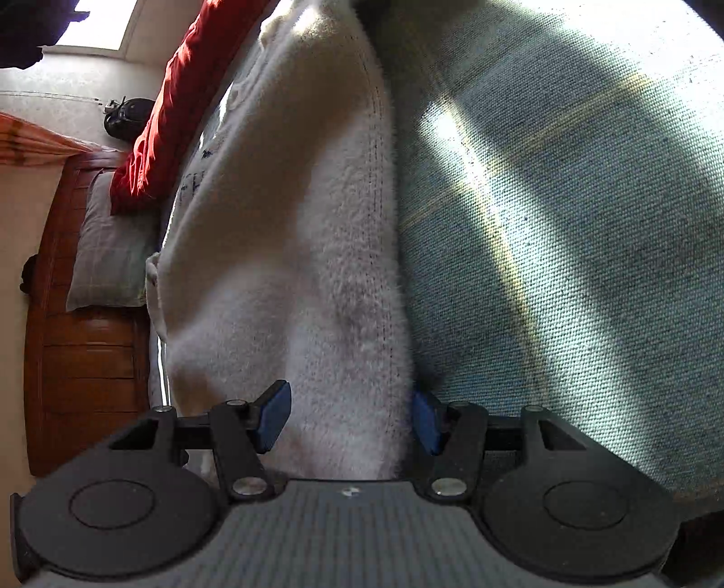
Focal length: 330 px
Question: How far does the grey pillow at <113, 262> lie from the point of view of this shot? [inches]
Answer: 39.8

Question: The spot at <340, 244> or the wooden headboard at <81, 362>: which one is farther away from the camera?
Answer: wooden headboard at <81, 362>

Question: The spot at <79, 401> — depth? [inches]
Answer: 35.1

Question: What's the z-distance of the spot at <320, 421> from the camera? [inches]
Answer: 5.7

Question: Where along the depth axis is the spot at <235, 93>, counting from the camera? [inches]
Answer: 16.1

Question: Could you estimate how far the spot at <321, 213> is from the camera? [inches]
Answer: 6.5

